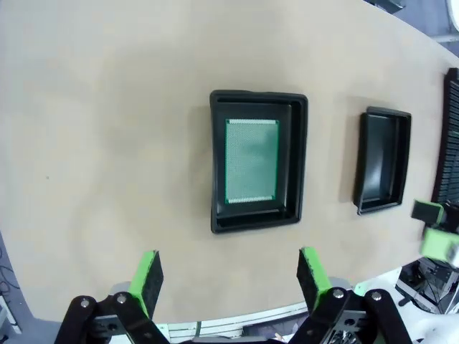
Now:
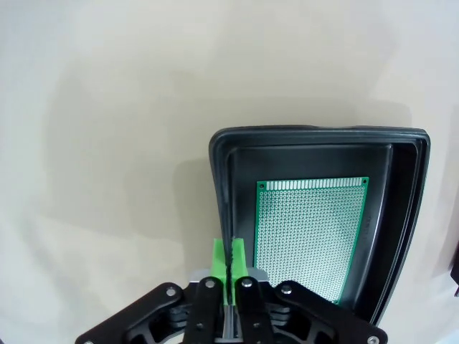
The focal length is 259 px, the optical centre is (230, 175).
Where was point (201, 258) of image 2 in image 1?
[199, 158]
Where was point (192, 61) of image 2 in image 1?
[205, 64]
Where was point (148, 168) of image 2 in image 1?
[180, 108]
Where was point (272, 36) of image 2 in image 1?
[239, 57]
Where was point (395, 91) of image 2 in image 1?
[296, 84]
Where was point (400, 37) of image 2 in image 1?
[301, 59]
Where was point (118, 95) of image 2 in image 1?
[171, 73]
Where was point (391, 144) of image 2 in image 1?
[290, 104]
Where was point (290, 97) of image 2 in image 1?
[245, 83]
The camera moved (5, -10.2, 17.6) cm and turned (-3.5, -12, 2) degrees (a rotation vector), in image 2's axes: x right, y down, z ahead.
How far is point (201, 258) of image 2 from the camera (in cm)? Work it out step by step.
Same point in image 1: (199, 158)
Lens distortion: small
With the camera's turn undone = (199, 158) rotated by (3.5, 12, -2) degrees = (253, 142)
Parallax in y = 142 - 258 = -116 px
Pixels from centre = 142 - 175 = -33 px
Depth = (focal length * move down - pixels from centre * move ahead) / parallax = (259 * (-10.2) - (-33) * 17.6) / (-116) = (-2641.8 - (-580.8)) / (-116) = -2061 / (-116) = 17.8 cm
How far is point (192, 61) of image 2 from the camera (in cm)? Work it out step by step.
Same point in image 1: (205, 64)
Lens distortion: too large to triangulate
Depth by eye ~ 13.4 cm
